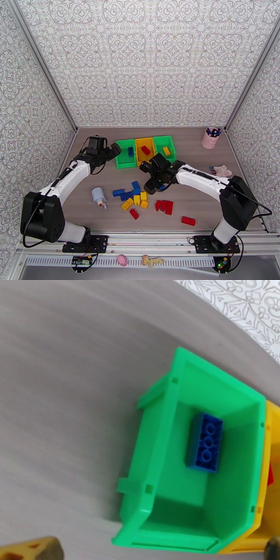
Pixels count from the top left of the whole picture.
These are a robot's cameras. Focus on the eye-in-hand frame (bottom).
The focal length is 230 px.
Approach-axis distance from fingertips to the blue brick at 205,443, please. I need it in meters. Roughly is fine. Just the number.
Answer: 0.18
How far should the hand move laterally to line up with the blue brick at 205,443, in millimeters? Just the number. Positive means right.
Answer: 53
